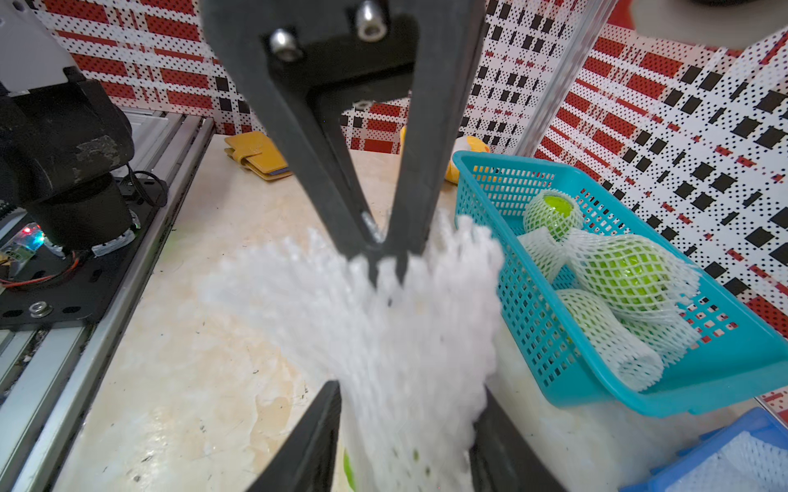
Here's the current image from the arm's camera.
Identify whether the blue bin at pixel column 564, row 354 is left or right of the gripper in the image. right
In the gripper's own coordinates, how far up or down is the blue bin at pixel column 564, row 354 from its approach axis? 10.7 cm down
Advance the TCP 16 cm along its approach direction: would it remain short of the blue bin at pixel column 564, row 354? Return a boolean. false
